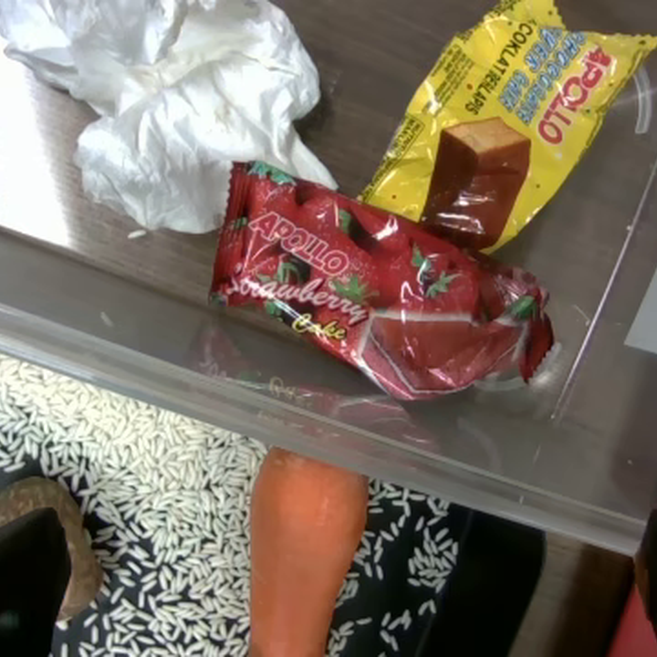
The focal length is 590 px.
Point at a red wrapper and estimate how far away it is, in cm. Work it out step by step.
Position in the image: (420, 311)
Endpoints: (222, 230), (534, 367)
Size in pixels = sqrt((534 - 222)^2 + (367 - 230)^2) = 341 px
Physical size ≈ 10.6 cm
Depth = focal length * physical size / size in pixels = 590 * 10.6 / 341 = 18.3 cm
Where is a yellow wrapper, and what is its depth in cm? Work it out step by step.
Position in the image: (526, 81)
Endpoints: (435, 67), (575, 163)
Size in pixels = sqrt((575 - 435)^2 + (163 - 67)^2) = 170 px
Physical size ≈ 5.3 cm
Depth = focal length * physical size / size in pixels = 590 * 5.3 / 170 = 18.4 cm
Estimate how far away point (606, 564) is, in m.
0.253
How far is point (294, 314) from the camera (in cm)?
18.6
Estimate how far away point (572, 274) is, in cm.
23.4
